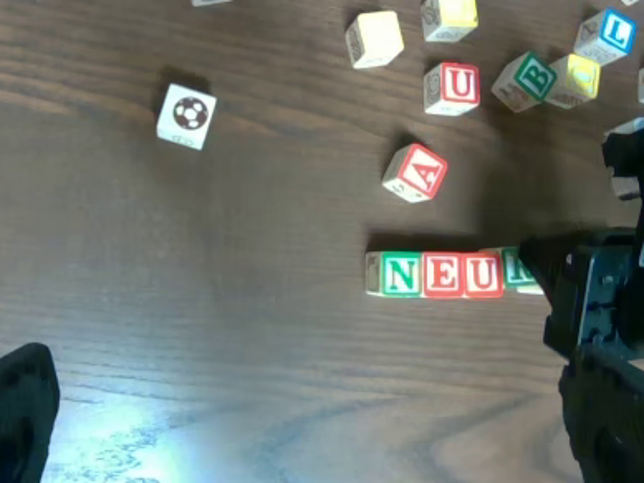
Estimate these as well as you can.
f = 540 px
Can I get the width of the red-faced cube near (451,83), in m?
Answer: About 0.039 metres.
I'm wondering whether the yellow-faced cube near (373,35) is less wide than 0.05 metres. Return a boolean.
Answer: True
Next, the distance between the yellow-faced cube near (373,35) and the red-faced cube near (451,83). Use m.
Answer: About 0.066 metres apart.
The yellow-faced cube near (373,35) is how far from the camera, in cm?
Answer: Looks like 37.7 centimetres.
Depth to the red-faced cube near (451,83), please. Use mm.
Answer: I'd estimate 388 millimetres.
